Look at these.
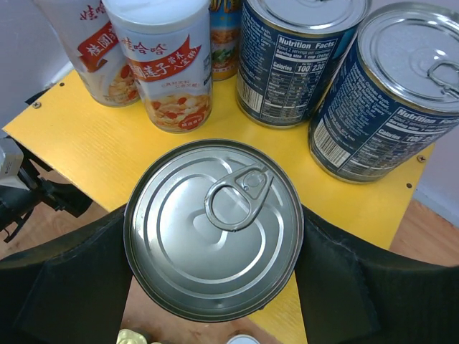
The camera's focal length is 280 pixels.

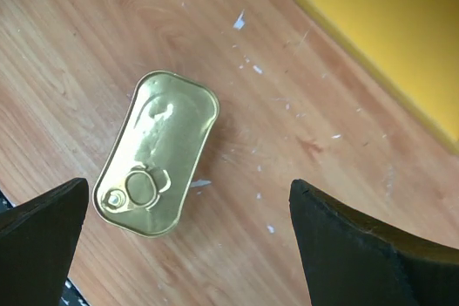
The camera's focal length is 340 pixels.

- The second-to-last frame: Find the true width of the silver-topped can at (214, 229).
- My estimate is 70 millimetres.
